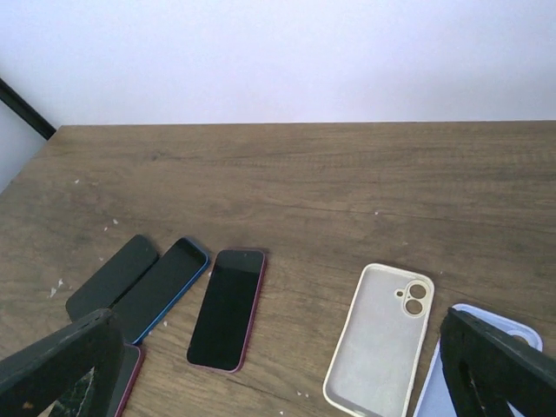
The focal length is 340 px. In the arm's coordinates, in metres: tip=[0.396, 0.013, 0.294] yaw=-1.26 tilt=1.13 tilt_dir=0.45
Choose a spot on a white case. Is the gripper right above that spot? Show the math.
White case: at (369, 378)
Going straight down, the gripper lands: below the picture
Error right in the picture ≈ 0.011 m
Error up in the picture ≈ 0.042 m
Picture right, in the arm's axes = (cos(yaw), sin(yaw)) = (cos(-1.26), sin(-1.26)) = (0.306, -0.952)
Picture up, in the arm's axes = (-sin(yaw), cos(yaw)) = (0.952, 0.306)
Move = error right · picture right + error up · picture up = 0.011 · (0.306, -0.952) + 0.042 · (0.952, 0.306) = (0.043, 0.002) m
New position = tip + move = (0.396, 0.013) + (0.043, 0.002) = (0.439, 0.015) m
Distance to move = √(0.043² + 0.002²) = 0.043 m
Lined up (within 0.02 m)? 0.043 ≥ 0.02, so no
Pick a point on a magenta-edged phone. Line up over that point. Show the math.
Magenta-edged phone: at (227, 314)
Going straight down, the gripper lands: below the picture
Error right in the picture ≈ -0.143 m
Error up in the picture ≈ 0.118 m
Picture right, in the arm's axes = (cos(yaw), sin(yaw)) = (cos(-1.26), sin(-1.26)) = (0.306, -0.952)
Picture up, in the arm's axes = (-sin(yaw), cos(yaw)) = (0.952, 0.306)
Move = error right · picture right + error up · picture up = -0.143 · (0.306, -0.952) + 0.118 · (0.952, 0.306) = (0.069, 0.172) m
New position = tip + move = (0.396, 0.013) + (0.069, 0.172) = (0.465, 0.185) m
Distance to move = √(0.069² + 0.172²) = 0.185 m
Lined up before the move (within 0.02 m)? 0.185 ≥ 0.02, so no
